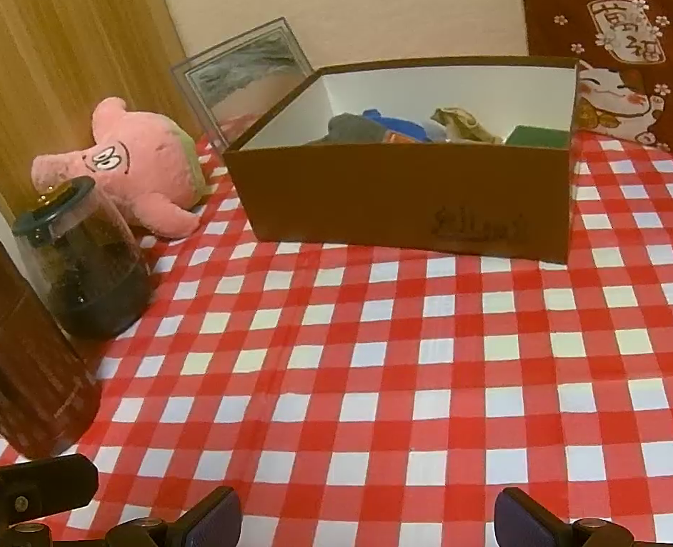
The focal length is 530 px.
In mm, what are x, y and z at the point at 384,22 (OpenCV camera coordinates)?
(73, -422, 818)

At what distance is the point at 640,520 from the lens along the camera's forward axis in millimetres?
260

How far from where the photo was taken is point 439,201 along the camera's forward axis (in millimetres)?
475

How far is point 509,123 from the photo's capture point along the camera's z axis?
25.07 inches

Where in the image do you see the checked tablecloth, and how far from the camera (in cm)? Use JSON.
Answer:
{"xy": [441, 375], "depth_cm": 39.8}

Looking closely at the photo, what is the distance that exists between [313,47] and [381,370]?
25.96 inches

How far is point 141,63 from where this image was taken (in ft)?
2.567

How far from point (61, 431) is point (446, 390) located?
341mm

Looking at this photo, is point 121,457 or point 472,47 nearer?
point 121,457

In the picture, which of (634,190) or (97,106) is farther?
(97,106)

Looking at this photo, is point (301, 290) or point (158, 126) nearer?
point (301, 290)

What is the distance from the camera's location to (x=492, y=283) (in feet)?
1.527

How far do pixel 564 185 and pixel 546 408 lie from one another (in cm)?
18.4

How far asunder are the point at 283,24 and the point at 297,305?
550 mm

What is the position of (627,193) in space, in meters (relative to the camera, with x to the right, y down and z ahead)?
(0.313, -0.098, 0.519)

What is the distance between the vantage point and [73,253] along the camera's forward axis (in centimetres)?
49.0

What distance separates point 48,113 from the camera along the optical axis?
23.53 inches

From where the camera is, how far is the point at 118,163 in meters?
0.612
